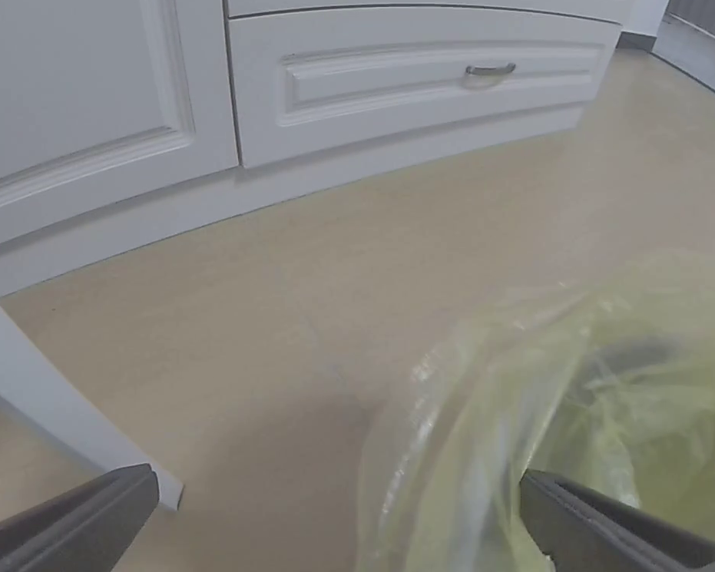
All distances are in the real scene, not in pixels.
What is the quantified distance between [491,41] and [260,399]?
0.577 meters

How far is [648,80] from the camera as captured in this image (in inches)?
51.89

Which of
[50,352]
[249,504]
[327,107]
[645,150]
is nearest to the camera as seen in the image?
[249,504]

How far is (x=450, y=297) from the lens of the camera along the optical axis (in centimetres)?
47.4

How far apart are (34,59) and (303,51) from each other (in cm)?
27.3

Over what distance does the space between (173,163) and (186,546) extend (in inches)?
15.22

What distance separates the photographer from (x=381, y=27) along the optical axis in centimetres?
42.4

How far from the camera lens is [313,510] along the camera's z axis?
1.012 feet

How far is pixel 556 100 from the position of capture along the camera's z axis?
2.337 feet

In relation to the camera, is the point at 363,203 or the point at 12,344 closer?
the point at 12,344

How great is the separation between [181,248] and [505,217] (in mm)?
470

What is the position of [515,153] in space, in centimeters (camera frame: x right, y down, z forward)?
(30.7, -25.4, 72.3)

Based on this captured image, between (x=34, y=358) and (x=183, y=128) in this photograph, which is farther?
(x=183, y=128)

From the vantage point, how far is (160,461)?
0.319m

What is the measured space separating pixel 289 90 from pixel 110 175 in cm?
22.3

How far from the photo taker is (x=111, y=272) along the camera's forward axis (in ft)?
1.471

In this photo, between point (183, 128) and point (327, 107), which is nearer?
point (183, 128)

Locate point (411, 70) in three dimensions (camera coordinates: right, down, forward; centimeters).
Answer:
(7.4, -28.9, 49.3)

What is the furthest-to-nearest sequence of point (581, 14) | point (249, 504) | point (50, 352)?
point (581, 14)
point (50, 352)
point (249, 504)

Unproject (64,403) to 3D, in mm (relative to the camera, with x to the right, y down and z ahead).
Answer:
(-132, 54, 149)

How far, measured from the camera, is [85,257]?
1.437ft

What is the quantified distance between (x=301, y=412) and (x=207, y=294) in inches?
7.15

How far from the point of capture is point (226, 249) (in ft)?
1.620
